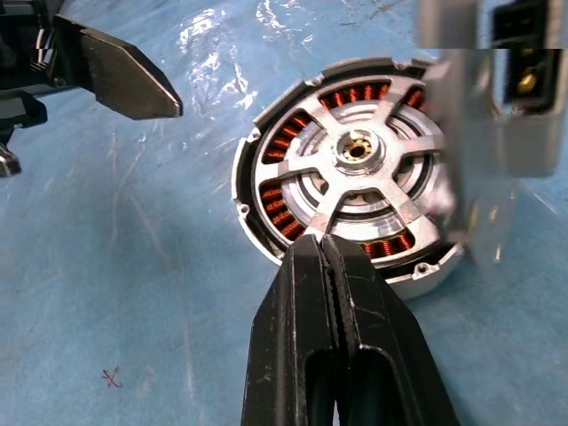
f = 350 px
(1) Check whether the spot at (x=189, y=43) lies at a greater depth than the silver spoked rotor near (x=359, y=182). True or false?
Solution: true
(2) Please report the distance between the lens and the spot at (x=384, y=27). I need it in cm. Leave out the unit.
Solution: 23.9
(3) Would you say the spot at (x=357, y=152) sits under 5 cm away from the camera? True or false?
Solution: false
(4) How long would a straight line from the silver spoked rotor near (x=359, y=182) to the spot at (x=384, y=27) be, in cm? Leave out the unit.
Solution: 17.8
